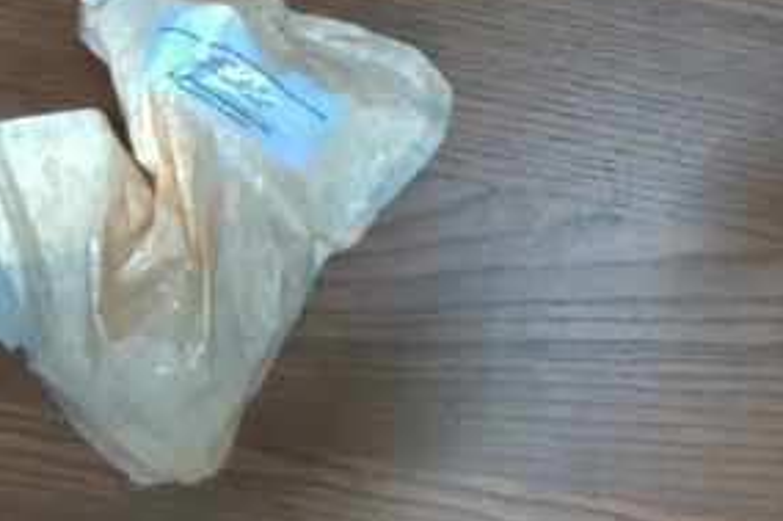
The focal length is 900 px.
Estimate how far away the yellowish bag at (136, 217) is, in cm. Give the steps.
Physical size ≈ 15.9 cm
Endpoints: (34, 368), (282, 3)
Size in the image = √((282 − 34)² + (368 − 3)²) = 441 px
Distance from the camera = focal length × physical size / size in the image = 900 × 15.9 / 441 = 32.4 cm
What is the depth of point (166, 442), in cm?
33.2
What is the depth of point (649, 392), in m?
0.380
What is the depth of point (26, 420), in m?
0.367
